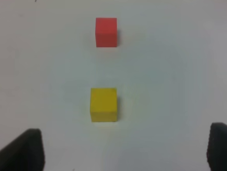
The approach-axis offset between the TCP and the yellow cube near (x=103, y=104) is 8 in.
From the hand's current position, the yellow cube near (x=103, y=104) is to the left.
Measured from the fingertips, the red cube near (x=106, y=31) is 13 in away.
